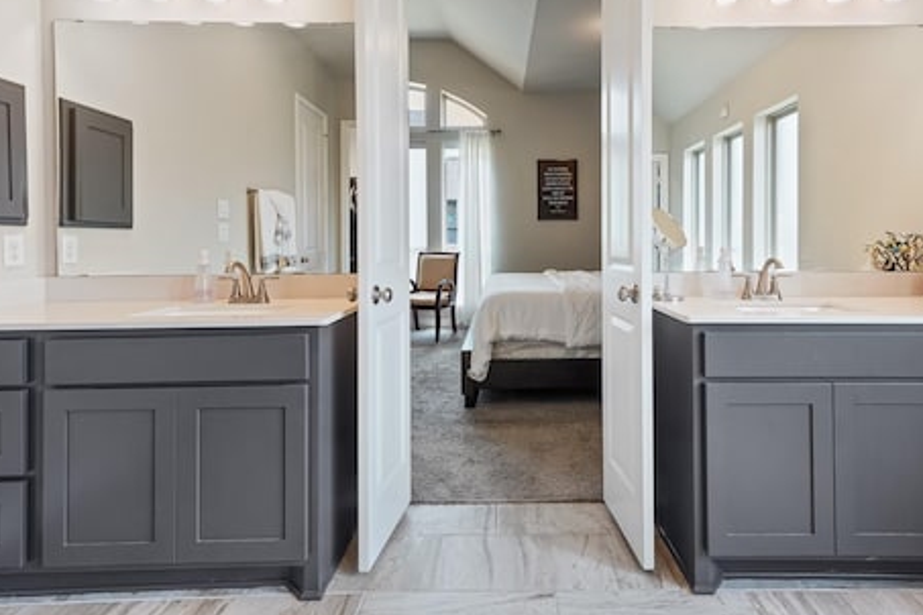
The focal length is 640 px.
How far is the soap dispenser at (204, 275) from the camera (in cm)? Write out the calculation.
Edges: (201, 249), (204, 302)
Real span ≈ 20.3 cm
Span in pixels = √((204 - 201)² + (302 - 249)²) = 53 px
Depth = focal length · real span / span in pixels = 640 · 20.3 / 53 = 245.1 cm
